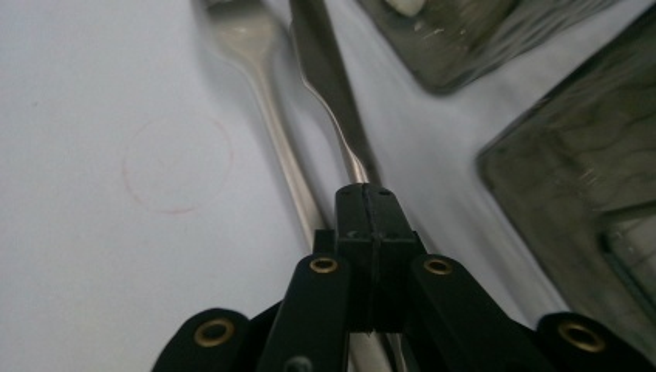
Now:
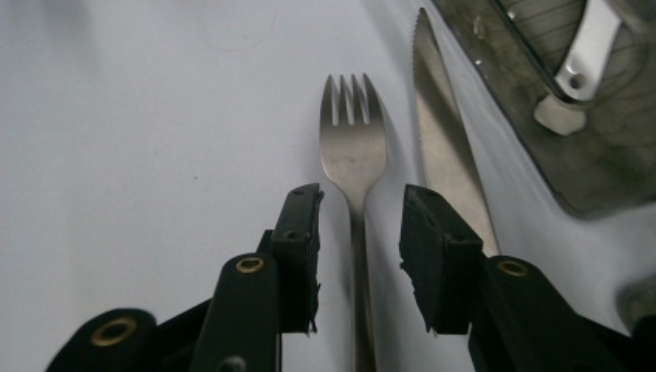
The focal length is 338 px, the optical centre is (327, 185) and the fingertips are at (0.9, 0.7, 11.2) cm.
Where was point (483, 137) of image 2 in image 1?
[342, 30]
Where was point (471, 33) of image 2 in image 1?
out of view
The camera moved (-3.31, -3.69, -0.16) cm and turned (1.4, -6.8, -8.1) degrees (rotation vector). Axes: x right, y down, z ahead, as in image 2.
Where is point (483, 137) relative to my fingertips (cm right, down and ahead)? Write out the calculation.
Match in image 1: (342, 30)
Lens distortion: small
Corrected for the turn = (342, 30) rotated by (-1.4, 6.8, 8.1) degrees = (403, 44)
Shift in y = 44 − 137 = -93 px
Pixels from centre = 44 − 185 = -141 px
Depth = (focal length × move down − pixels from centre × move ahead) / shift = (338 × (-3.69) − (-141) × (-0.16)) / (-93) = (-1247.22 − 22.56) / (-93) = -1269.78 / (-93) = 13.7 cm
Right of the camera = (x − centre x) × depth / focal length = (483 − 327) × 13.7 / 338 = 6.3 cm
Down from the camera = (y − centre y) × depth / focal length = (137 − 185) × 13.7 / 338 = -1.9 cm
From the fingertips = (right, down, depth) − fingertips = (6.3, -1.9, 13.7) − (0.9, 0.7, 11.2) = (5.4, -2.6, 2.5) cm
Between the fingers? no
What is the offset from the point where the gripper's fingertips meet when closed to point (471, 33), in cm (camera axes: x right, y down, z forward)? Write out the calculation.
Match in image 1: out of view, so can't triangulate
Depth ≈ 14.4 cm
Right of the camera = (x − centre x) × depth / focal length = (471 − 327) × 14.4 / 338 = 6.1 cm
Down from the camera = (y − centre y) × depth / focal length = (33 − 185) × 14.4 / 338 = -6.5 cm
From the fingertips = (right, down, depth) − fingertips = (6.1, -6.5, 14.4) − (0.9, 0.7, 11.2) = (5.2, -7.2, 3.2) cm
Between the fingers? no
